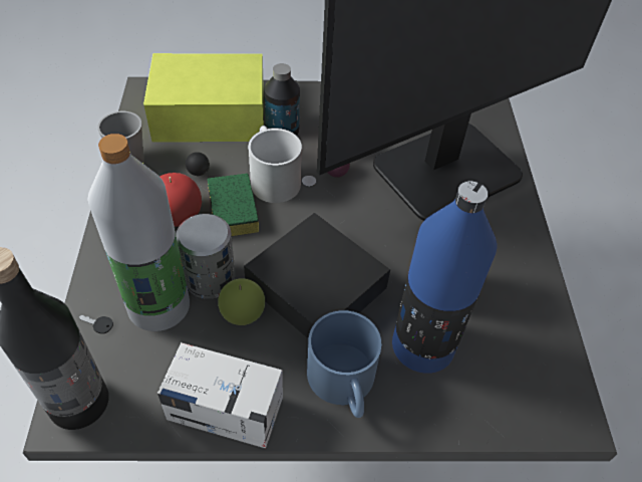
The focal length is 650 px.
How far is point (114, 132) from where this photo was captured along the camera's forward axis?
1.076 m

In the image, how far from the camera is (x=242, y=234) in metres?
1.012

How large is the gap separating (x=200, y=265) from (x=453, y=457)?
1.352 ft

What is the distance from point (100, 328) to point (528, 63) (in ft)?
2.480

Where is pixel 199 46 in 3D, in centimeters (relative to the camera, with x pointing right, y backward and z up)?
(-45.9, -243.7, 73.2)

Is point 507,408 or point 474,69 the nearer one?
point 507,408

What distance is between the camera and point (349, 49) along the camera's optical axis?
78.6 centimetres

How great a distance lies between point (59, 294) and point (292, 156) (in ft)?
3.148

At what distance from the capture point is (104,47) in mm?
2410

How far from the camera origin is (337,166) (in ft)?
3.075

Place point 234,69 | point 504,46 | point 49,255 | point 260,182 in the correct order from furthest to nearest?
point 49,255 > point 234,69 > point 260,182 > point 504,46

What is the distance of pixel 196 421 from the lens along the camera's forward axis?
0.796 m

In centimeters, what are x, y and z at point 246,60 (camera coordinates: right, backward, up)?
(-13.4, -115.7, 32.2)

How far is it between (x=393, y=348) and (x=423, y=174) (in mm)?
342

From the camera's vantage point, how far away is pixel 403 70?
2.845ft

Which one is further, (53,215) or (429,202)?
(53,215)

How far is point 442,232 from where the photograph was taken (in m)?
0.690
